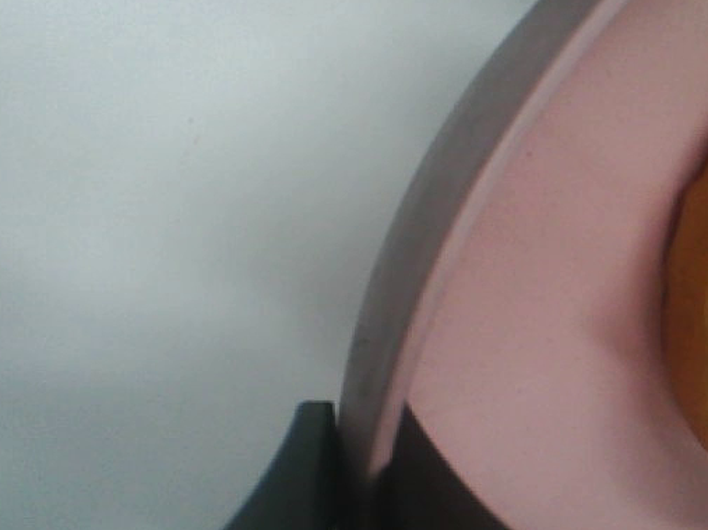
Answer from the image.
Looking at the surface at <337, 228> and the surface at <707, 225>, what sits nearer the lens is the surface at <707, 225>.
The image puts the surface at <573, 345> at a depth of 132 mm.
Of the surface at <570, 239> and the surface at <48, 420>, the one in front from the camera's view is the surface at <570, 239>.
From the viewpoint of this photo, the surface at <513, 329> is 125 mm away.
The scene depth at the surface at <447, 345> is 118 mm.
